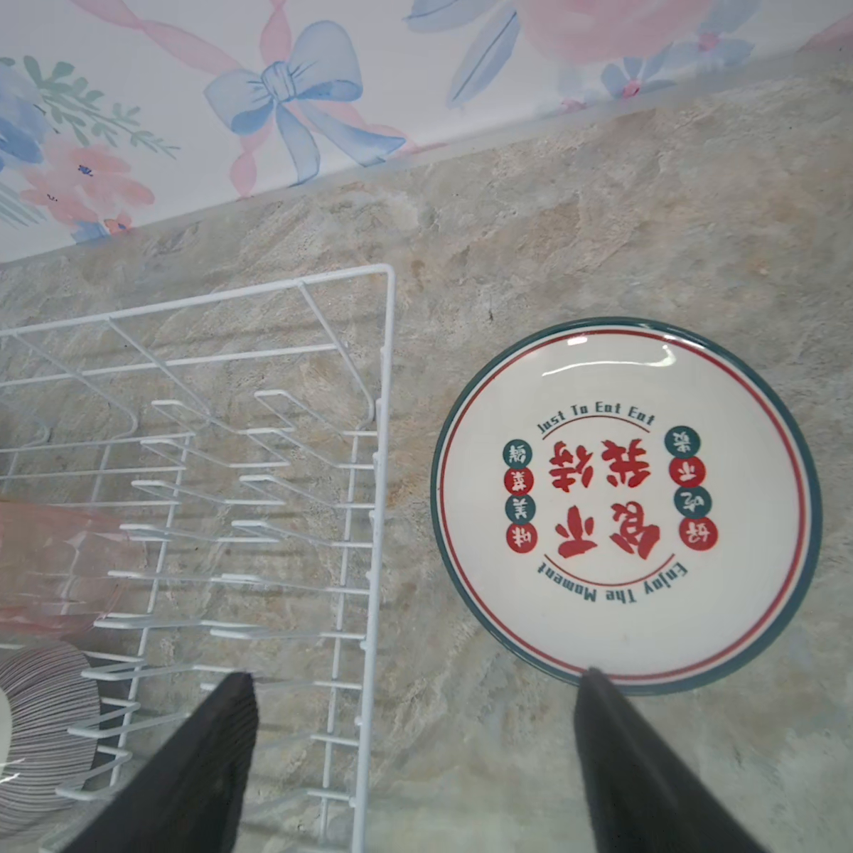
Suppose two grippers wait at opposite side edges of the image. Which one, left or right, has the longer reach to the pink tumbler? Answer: right
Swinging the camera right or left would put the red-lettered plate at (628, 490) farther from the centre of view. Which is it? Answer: left
